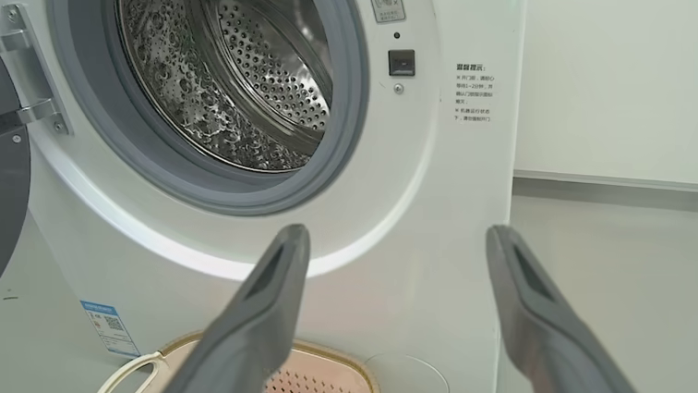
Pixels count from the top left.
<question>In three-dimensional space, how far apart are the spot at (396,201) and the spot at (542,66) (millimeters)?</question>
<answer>approximately 624 millimeters</answer>
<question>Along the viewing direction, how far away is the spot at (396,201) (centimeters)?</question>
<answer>approximately 40.9 centimeters</answer>
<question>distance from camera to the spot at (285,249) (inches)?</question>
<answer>approximately 3.8 inches</answer>
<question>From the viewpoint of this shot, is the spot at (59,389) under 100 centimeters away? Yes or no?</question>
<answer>yes</answer>
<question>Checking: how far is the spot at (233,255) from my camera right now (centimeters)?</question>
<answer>approximately 50.2 centimeters</answer>
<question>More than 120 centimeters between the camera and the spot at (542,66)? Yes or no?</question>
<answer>no</answer>
